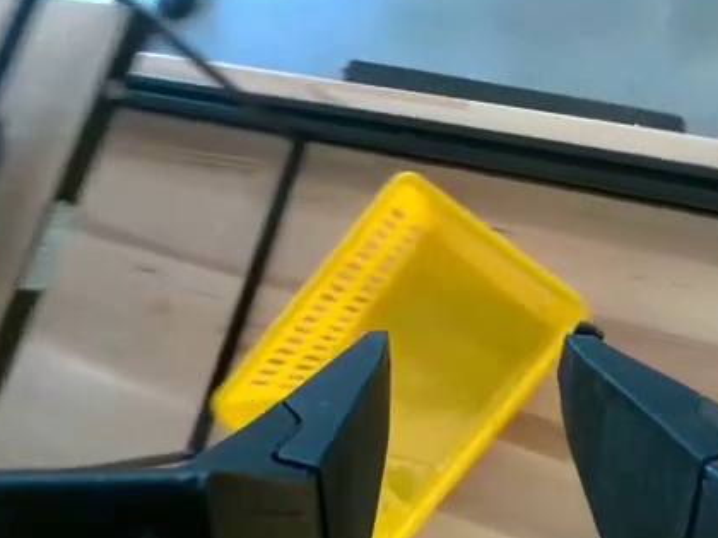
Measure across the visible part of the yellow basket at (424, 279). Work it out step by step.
Actual size ≈ 11.5 cm
Opposite edges: (303, 288), (491, 441)
Size in the image = √((491 − 303)² + (441 − 288)²) = 242 px
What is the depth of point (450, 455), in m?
0.287
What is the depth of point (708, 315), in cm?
27.3
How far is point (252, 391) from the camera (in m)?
0.282
